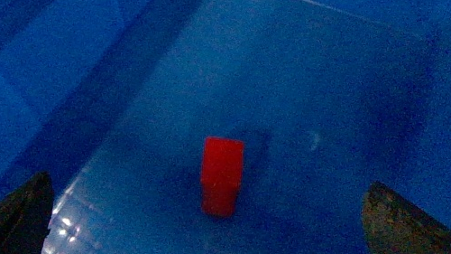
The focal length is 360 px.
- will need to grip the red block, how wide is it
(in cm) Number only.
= 2.8
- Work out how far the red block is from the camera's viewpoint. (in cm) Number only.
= 24.7
